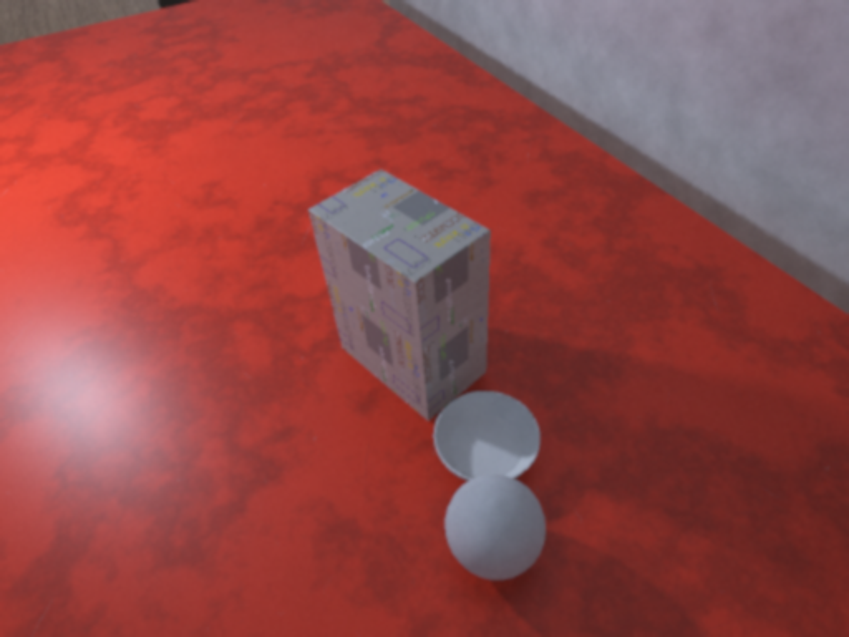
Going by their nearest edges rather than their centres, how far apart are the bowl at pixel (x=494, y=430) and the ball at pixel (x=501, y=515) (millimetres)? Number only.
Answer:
6
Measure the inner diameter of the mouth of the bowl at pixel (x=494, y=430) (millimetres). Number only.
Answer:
80
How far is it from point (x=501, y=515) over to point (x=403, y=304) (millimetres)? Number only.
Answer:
151
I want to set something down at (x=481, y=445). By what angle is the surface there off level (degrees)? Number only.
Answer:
0
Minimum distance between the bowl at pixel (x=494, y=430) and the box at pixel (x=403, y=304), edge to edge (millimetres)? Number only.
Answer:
11
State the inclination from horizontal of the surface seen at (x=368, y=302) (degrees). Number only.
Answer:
90
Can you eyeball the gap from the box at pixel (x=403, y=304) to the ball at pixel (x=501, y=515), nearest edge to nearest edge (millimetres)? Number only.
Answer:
82
